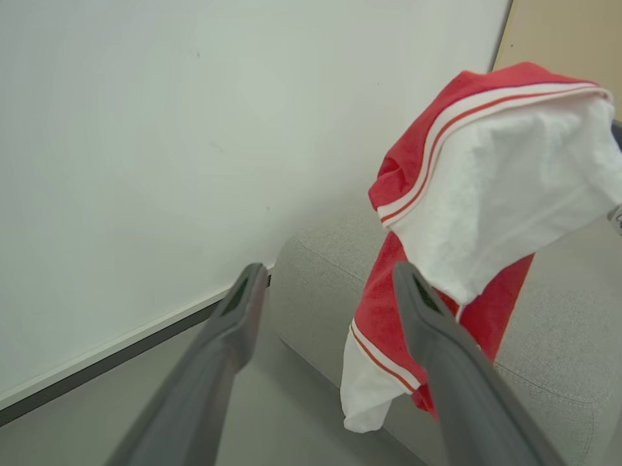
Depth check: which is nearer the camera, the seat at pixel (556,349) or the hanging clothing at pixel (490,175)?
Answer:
the hanging clothing
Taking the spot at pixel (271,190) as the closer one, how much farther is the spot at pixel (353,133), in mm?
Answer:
145 mm
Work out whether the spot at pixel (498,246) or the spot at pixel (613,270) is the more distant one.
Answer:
the spot at pixel (613,270)
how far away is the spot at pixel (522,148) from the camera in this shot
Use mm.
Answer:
162 mm
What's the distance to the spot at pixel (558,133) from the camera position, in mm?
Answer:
154 mm
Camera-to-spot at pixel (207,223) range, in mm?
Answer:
727 mm
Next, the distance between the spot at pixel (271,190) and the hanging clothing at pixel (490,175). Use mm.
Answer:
689 mm
